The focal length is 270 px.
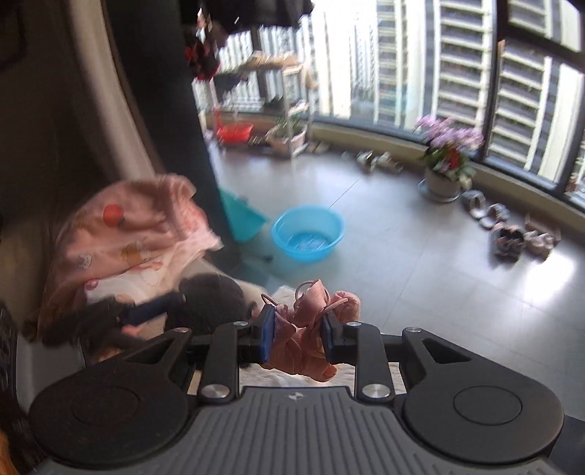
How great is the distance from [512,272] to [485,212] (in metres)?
0.46

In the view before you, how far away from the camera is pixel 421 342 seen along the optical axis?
0.249 feet

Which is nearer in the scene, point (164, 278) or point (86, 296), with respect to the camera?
point (86, 296)

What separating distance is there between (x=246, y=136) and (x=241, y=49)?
35.62 inches

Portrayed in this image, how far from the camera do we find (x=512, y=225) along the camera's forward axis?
1244 mm

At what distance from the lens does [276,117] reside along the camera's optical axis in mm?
2231

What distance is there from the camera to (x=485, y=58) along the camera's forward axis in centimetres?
111.7

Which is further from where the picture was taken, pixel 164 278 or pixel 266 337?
pixel 164 278

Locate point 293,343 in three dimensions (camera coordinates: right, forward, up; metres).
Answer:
(-0.001, 0.121, -0.044)

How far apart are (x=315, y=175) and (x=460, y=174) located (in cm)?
100.3

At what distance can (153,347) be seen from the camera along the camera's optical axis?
7.3 centimetres

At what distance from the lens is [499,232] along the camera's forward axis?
1.19 meters

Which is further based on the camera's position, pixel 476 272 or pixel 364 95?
pixel 364 95

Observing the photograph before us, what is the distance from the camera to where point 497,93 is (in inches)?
46.10

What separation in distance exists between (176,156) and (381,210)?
3.836ft

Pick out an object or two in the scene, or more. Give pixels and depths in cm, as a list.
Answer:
- blue basin [309,232]: 145.5 cm
- pink printed blanket [135,226]: 36.0 cm
- potted flowering plant [444,160]: 141.9 cm
- grey tiled floor [421,274]: 117.1 cm

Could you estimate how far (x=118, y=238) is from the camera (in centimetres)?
34.3

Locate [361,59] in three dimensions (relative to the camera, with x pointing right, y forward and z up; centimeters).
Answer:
(50.0, 168.9, 144.3)
